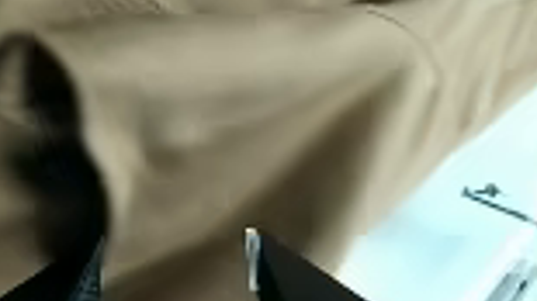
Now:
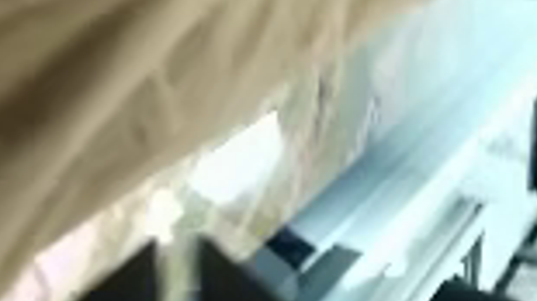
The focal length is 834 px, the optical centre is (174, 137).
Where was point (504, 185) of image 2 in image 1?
out of view
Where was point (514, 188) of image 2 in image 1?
out of view
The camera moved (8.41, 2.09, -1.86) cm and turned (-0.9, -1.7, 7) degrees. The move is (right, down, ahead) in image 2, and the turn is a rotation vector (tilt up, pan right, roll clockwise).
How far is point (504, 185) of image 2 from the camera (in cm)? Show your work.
Match in image 1: out of view, so can't triangulate
Depth ≈ 96.7 cm
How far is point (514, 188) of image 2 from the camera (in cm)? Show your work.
Match in image 1: out of view, so can't triangulate
Depth ≈ 101.2 cm
